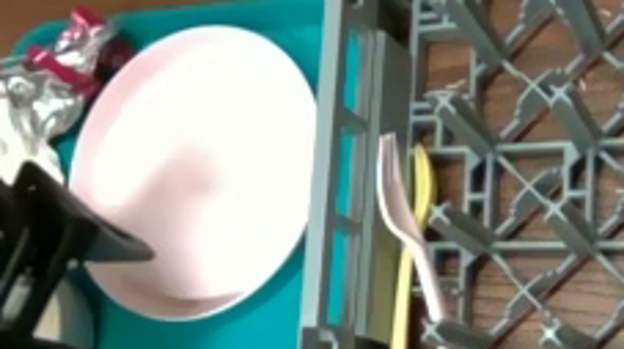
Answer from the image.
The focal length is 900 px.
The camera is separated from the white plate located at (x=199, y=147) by 570 millimeters.
